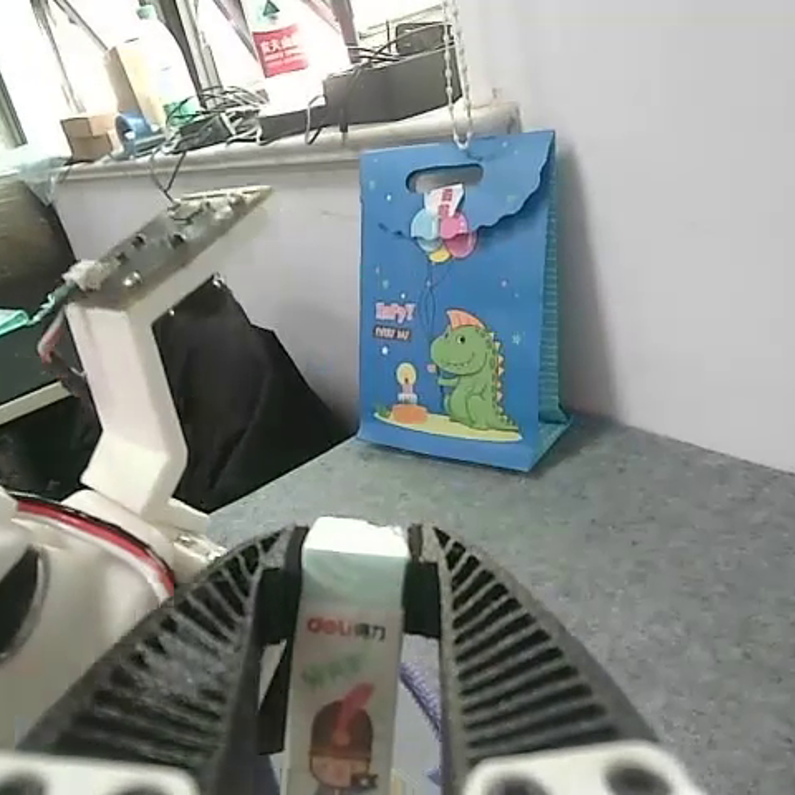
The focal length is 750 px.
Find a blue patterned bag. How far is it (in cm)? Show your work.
Location: (457, 252)
Opposite edges: (463, 151), (463, 459)
Apparent span = 459 - 151 = 308 px
Real span ≈ 25.0 cm
Distance from the camera = focal length × real span / apparent span = 750 × 25.0 / 308 = 60.9 cm
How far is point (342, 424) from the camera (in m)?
0.930
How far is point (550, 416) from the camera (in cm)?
60.6
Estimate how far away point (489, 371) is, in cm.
61.3
